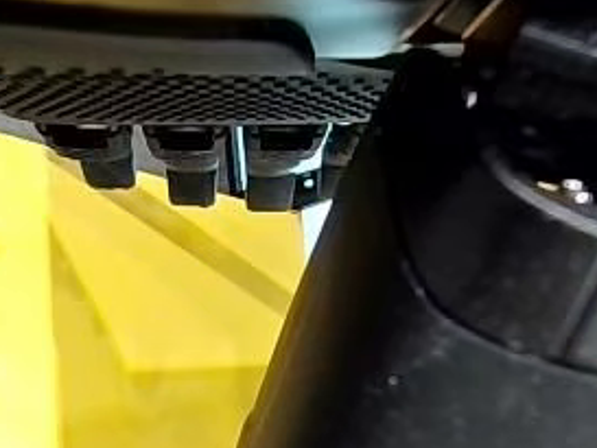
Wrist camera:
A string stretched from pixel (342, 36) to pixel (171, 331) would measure 556mm.
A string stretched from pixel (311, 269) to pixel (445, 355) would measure 17mm.
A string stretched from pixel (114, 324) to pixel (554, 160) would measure 526mm.
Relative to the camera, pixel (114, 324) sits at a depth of 544mm.
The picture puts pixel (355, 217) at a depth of 62mm.
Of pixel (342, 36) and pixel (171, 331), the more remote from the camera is pixel (171, 331).
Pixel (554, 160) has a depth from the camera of 56mm.
